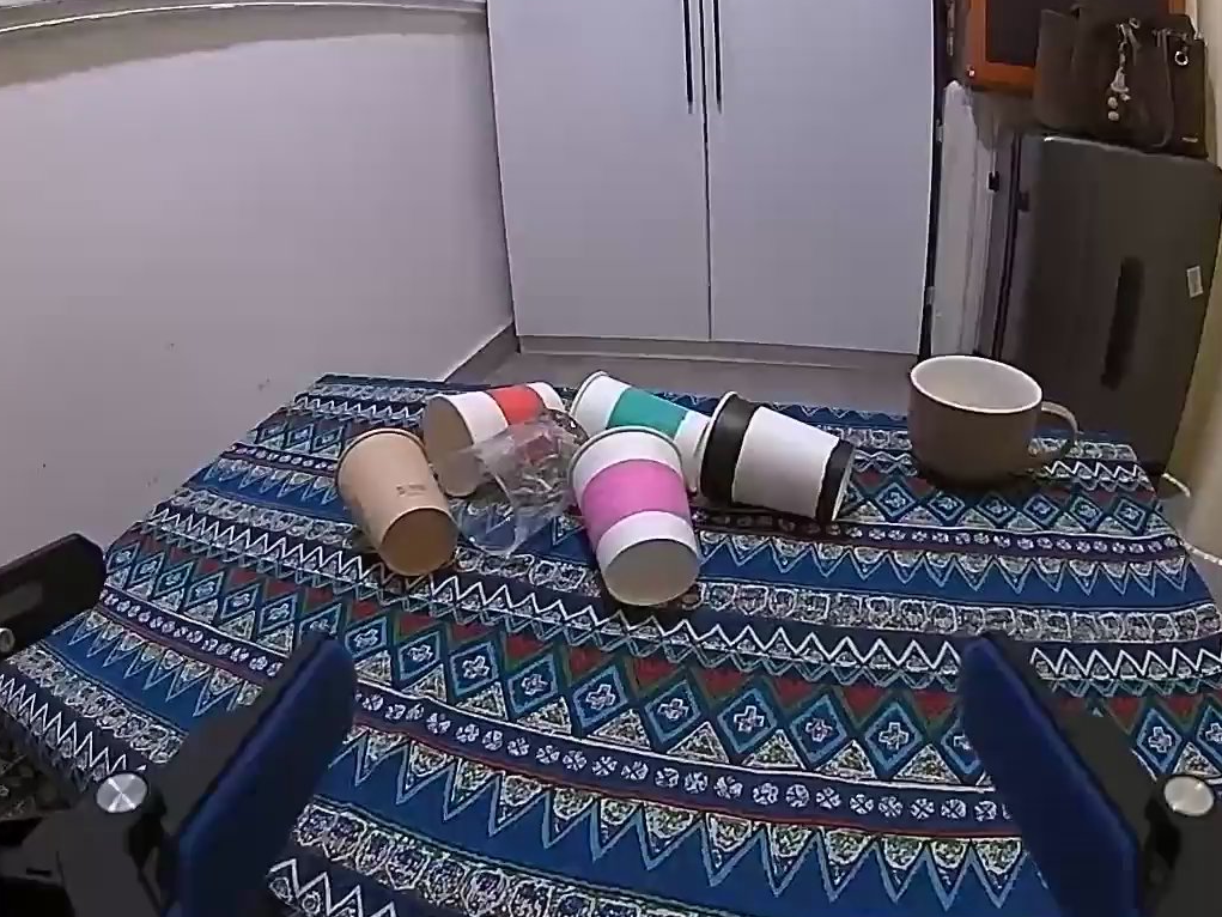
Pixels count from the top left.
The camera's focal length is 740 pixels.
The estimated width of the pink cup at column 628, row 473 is 60 millimeters.
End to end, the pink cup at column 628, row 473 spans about 110 millimeters.
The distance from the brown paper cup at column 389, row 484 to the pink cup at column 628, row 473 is 150 millimeters.
